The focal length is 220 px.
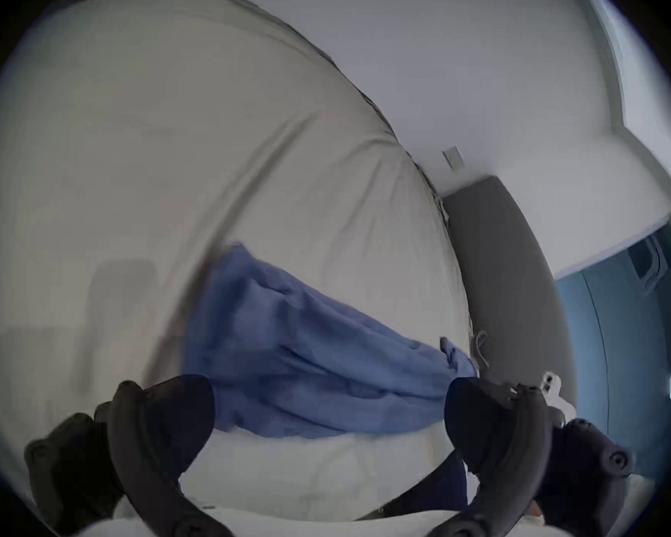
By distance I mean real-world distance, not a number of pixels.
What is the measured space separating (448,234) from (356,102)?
969 mm

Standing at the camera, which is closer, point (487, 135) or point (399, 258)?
point (399, 258)

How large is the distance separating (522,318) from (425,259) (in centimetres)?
68.5

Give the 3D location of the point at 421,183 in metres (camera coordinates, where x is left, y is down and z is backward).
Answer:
(-0.522, -0.518, -1.200)

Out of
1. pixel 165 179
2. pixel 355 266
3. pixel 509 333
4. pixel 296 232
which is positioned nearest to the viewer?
pixel 165 179

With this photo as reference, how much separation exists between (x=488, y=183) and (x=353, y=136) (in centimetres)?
130.4

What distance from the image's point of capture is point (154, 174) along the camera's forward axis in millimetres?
117

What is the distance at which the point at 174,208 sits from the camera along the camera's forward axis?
12.7 centimetres

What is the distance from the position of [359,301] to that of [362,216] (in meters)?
0.16

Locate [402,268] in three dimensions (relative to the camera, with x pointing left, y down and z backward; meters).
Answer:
(-0.137, -0.001, -0.434)

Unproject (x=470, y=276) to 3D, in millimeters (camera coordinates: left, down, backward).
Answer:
(-752, 42, -1078)

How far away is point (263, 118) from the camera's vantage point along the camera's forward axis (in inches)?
9.33

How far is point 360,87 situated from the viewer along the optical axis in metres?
0.93

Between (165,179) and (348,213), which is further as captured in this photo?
(348,213)

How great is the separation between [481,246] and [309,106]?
118.7cm

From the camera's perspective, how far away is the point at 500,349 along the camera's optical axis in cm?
79.0

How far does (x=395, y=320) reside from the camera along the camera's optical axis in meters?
0.34

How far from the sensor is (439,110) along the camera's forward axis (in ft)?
3.17

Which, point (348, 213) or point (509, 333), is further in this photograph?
point (509, 333)

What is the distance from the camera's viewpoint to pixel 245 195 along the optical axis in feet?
0.60

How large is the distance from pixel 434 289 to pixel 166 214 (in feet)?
2.04

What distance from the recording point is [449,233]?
1292mm

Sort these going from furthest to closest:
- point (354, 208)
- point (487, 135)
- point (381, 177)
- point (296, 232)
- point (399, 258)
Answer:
point (487, 135)
point (381, 177)
point (399, 258)
point (354, 208)
point (296, 232)
